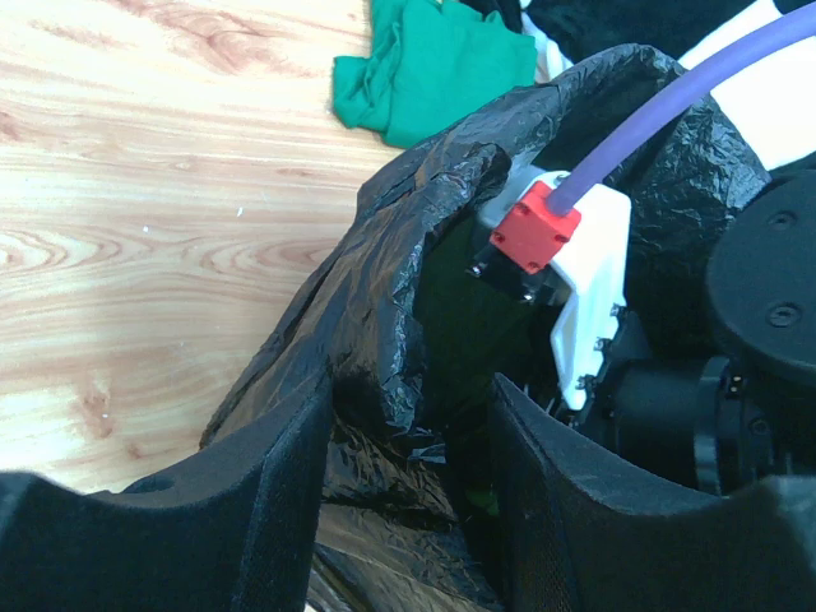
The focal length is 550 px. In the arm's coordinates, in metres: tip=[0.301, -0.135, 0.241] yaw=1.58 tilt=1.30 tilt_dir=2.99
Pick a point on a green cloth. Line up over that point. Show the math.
Green cloth: at (449, 58)
Where the gripper would land: (220, 460)
Offset right in the image ≈ 0.135 m
Offset up in the image ≈ 0.357 m
Image right, in the arm's axes = (cos(yaw), sin(yaw)) = (cos(1.58), sin(1.58)) = (-0.009, 1.000)
Image up, in the arm's axes = (-sin(yaw), cos(yaw)) = (-1.000, -0.009)
Move = offset right · image right + offset up · image up = 0.135 · (-0.009, 1.000) + 0.357 · (-1.000, -0.009) = (-0.358, 0.132) m
Target = tip + move = (0.301, -0.135) + (-0.358, 0.132) = (-0.057, -0.003) m
Length of the move = √((-0.358)² + 0.132²) = 0.382 m
Already lined up (within 0.02 m)? 0.382 ≥ 0.02, so no
